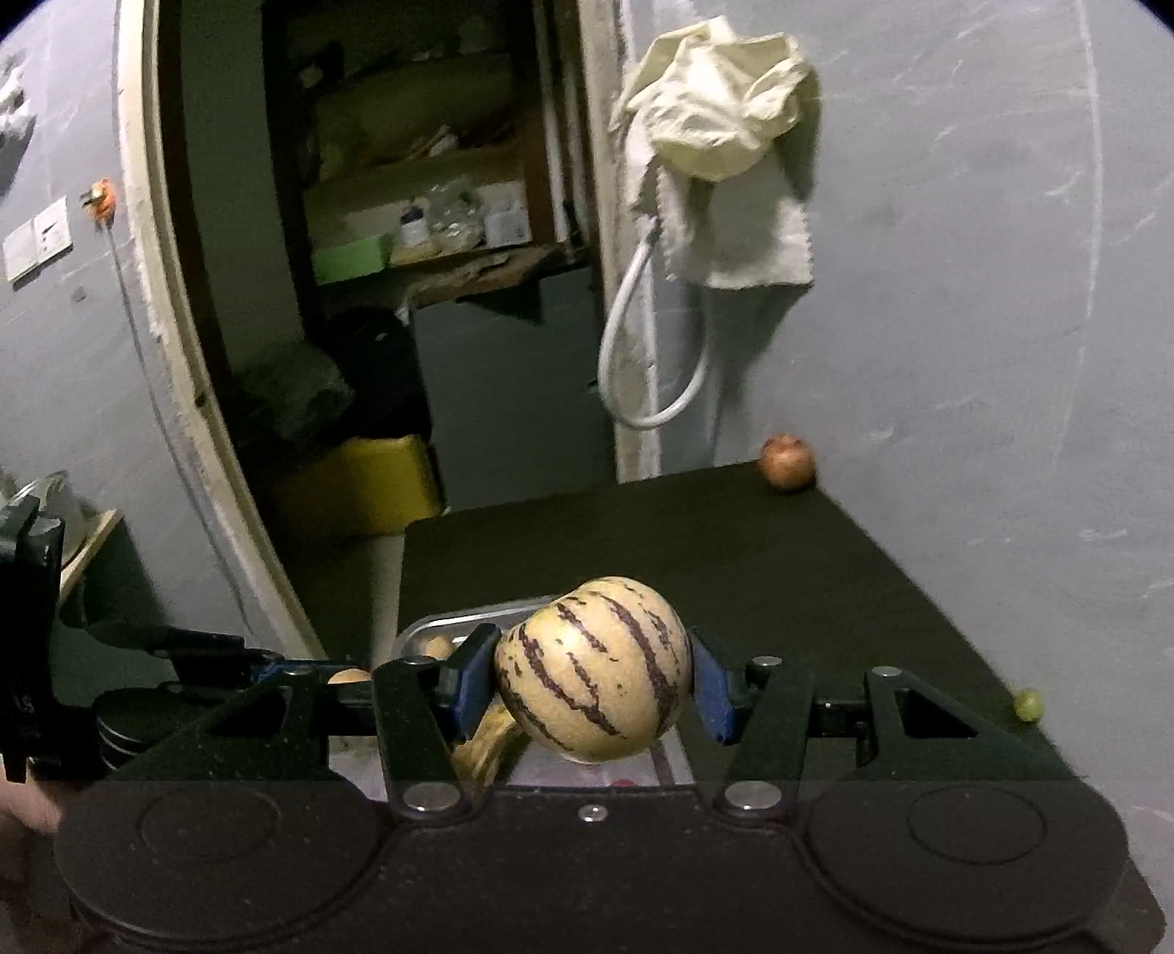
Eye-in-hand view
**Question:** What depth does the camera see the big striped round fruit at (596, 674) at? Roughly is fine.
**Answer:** 12 cm.

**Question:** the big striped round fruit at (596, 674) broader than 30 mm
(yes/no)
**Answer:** Yes.

